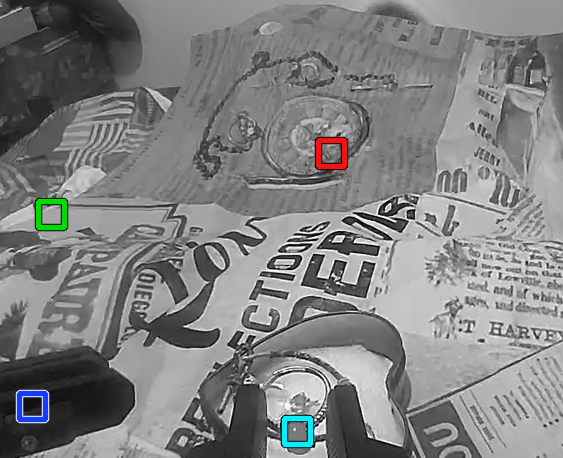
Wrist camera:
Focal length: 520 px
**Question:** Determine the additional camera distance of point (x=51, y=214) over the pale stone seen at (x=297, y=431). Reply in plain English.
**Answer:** The gap is 13.4 inches.

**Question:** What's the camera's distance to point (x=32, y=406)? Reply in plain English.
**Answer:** The camera is 4.9 inches from point (x=32, y=406).

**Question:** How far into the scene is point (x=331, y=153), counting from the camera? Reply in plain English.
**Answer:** About 23.2 inches from the camera.

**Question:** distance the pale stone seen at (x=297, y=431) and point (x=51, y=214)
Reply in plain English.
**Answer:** Looks like 17.6 inches.

